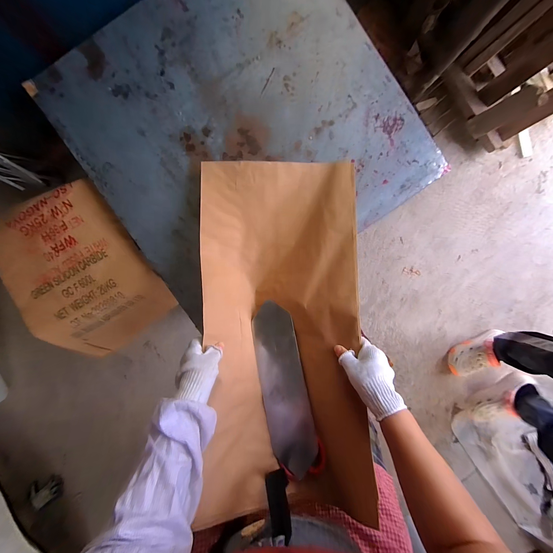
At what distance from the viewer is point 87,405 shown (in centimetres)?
124.2

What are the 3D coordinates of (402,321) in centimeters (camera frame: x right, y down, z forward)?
(57.7, 20.6, 114.4)

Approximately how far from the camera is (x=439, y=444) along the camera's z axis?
1.16 meters

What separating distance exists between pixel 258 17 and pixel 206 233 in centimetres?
56.3

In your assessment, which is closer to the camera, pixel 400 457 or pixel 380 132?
pixel 400 457

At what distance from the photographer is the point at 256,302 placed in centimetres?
58.3

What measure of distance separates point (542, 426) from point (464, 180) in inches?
38.67

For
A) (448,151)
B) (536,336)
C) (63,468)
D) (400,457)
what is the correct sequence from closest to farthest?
(400,457), (536,336), (448,151), (63,468)

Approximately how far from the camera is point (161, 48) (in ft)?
2.05

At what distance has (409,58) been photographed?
104.2 centimetres

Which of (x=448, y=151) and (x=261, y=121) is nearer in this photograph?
(x=261, y=121)

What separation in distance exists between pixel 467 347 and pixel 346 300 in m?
0.94

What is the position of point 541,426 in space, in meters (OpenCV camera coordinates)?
(0.906, 0.513, 0.854)

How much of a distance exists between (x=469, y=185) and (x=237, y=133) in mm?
1082

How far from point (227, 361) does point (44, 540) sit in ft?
5.18

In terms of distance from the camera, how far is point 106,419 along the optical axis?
124.5cm

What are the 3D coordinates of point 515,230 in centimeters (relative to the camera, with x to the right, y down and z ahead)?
(108.9, -21.1, 114.1)

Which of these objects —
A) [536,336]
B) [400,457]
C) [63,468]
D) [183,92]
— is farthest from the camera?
[63,468]

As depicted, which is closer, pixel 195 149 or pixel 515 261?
pixel 195 149

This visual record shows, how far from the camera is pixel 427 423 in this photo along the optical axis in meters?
1.17

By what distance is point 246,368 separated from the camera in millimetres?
522

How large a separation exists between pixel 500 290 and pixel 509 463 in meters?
0.81

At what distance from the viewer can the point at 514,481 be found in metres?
1.18
